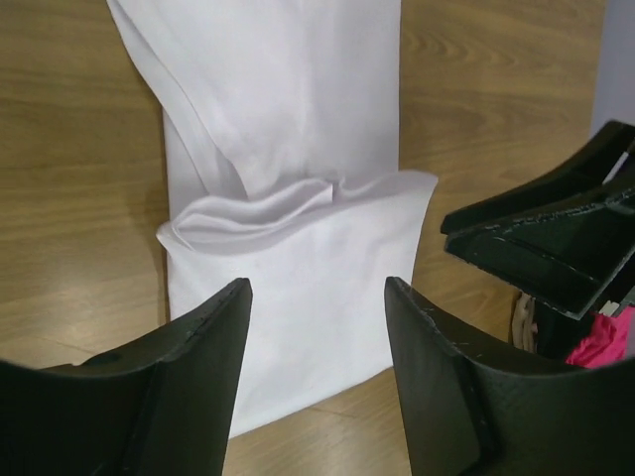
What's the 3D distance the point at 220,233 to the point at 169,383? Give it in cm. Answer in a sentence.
The real-world distance between the point at 220,233 and the point at 169,383 is approximately 17.3 cm.

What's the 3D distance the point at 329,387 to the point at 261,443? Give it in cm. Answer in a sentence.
The real-world distance between the point at 329,387 and the point at 261,443 is approximately 7.1 cm.

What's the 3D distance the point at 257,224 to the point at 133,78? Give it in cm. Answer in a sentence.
The real-world distance between the point at 257,224 and the point at 133,78 is approximately 10.8 cm.

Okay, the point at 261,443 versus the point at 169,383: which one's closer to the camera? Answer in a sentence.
Between the point at 261,443 and the point at 169,383, the one closer to the camera is the point at 169,383.

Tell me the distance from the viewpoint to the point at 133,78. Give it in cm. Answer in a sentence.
The depth of the point at 133,78 is 21.5 cm.

